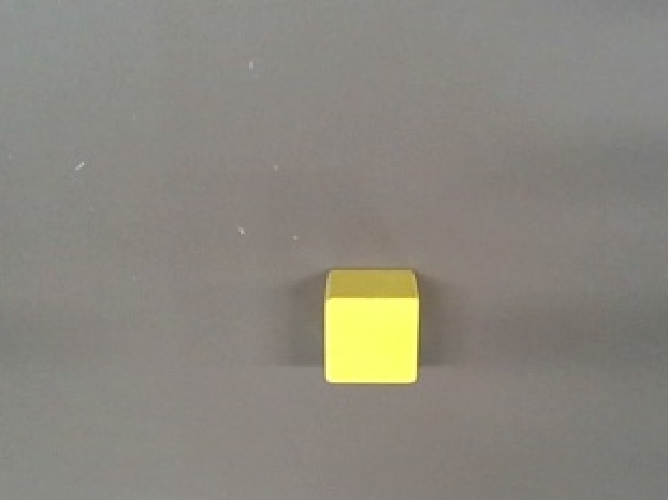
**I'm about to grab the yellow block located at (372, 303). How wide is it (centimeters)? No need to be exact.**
5 centimeters

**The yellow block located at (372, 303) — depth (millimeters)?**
435 millimeters

